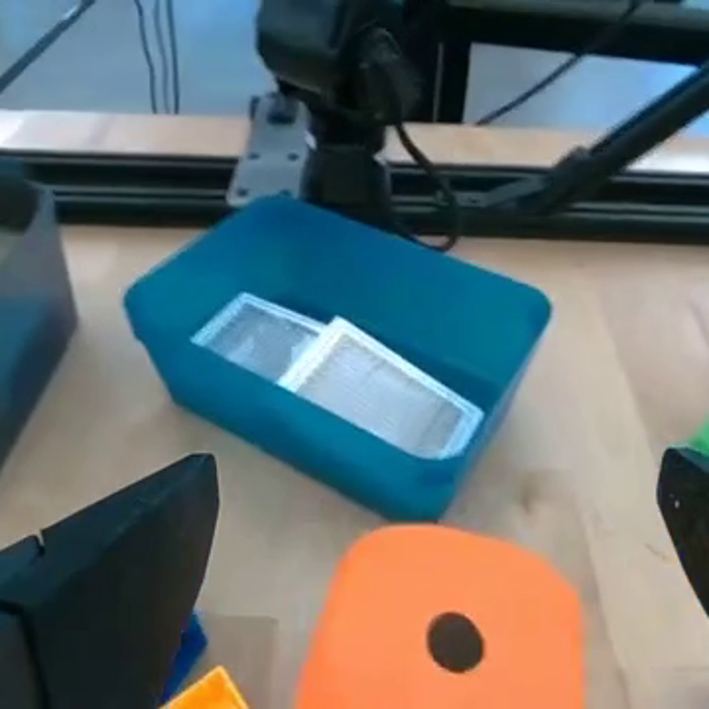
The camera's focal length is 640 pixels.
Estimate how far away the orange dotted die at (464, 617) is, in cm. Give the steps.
True size ≈ 8.0 cm
Edge pixels: (322, 617), (581, 617)
Apparent size = 581 - 322 = 259 px
Distance = focal length · true size / apparent size = 640 · 8.0 / 259 = 19.8 cm
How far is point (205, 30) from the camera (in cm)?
305.4
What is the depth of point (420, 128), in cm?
58.7
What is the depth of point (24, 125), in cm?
56.9
